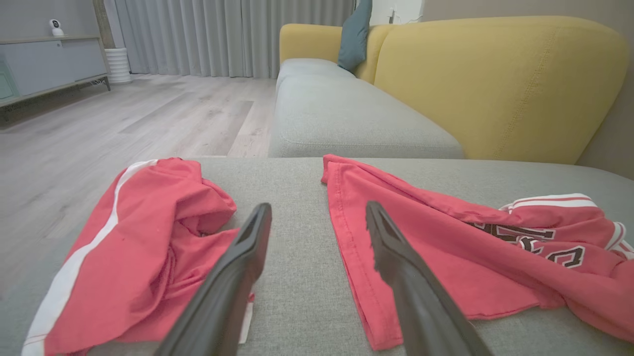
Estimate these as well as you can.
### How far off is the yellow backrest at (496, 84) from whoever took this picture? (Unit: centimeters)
The camera is 63.5cm from the yellow backrest at (496, 84).

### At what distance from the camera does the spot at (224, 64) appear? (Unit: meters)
It's about 3.361m away.

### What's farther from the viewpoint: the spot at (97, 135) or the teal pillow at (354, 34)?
The more distant is the teal pillow at (354, 34).

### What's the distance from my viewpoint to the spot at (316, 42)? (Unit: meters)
Close to 2.504m.

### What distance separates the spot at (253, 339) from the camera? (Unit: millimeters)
I'd say 183mm.

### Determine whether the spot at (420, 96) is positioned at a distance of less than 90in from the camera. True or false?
True.

